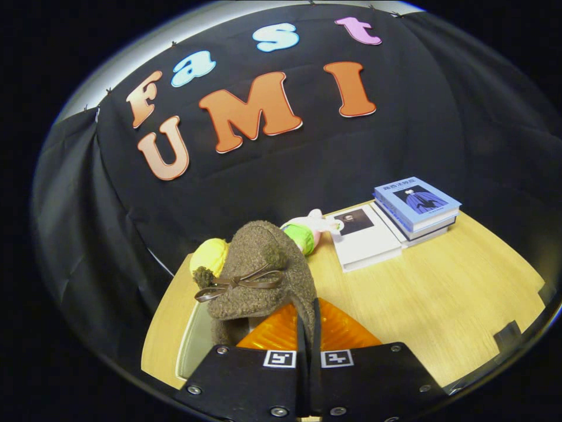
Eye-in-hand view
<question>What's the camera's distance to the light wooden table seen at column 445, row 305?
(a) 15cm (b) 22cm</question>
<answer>b</answer>
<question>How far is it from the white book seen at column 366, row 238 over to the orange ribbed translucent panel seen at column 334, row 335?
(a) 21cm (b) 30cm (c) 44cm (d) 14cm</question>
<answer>c</answer>
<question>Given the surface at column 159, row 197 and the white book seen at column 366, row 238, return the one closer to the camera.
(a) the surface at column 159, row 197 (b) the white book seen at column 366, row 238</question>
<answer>b</answer>
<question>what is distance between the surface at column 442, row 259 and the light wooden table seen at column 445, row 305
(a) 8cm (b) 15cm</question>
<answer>b</answer>
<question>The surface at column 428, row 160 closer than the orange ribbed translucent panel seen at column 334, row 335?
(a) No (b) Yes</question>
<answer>a</answer>
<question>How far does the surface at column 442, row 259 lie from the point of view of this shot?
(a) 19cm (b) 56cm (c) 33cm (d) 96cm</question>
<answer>c</answer>
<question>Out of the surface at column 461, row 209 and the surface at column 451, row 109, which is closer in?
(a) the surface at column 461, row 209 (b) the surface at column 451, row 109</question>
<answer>b</answer>
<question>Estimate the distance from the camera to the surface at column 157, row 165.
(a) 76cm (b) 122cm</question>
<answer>a</answer>
